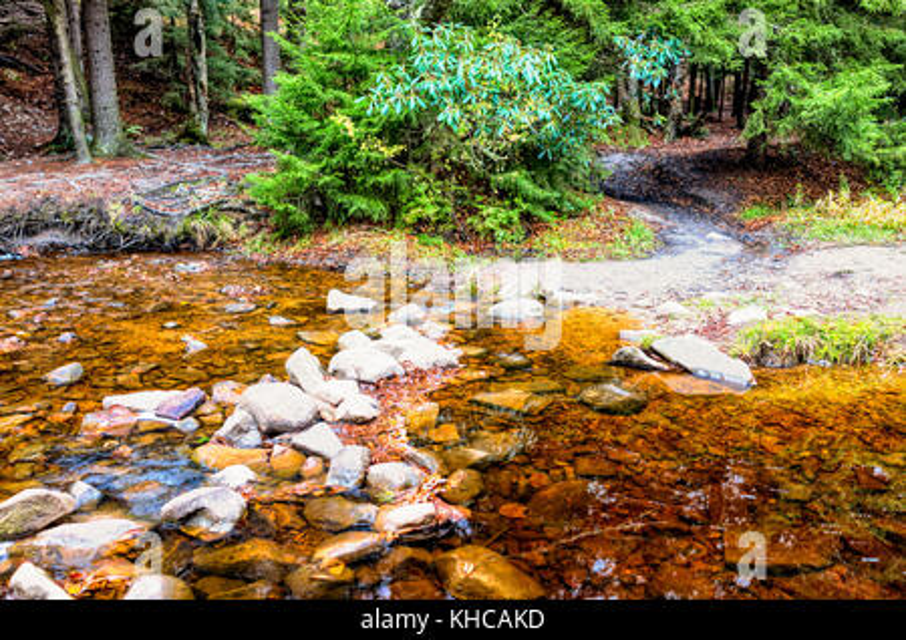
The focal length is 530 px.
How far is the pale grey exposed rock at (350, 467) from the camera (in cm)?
304.1
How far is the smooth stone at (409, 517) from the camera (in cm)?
261.9
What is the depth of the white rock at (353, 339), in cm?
502.3
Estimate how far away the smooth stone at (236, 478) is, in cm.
298.4
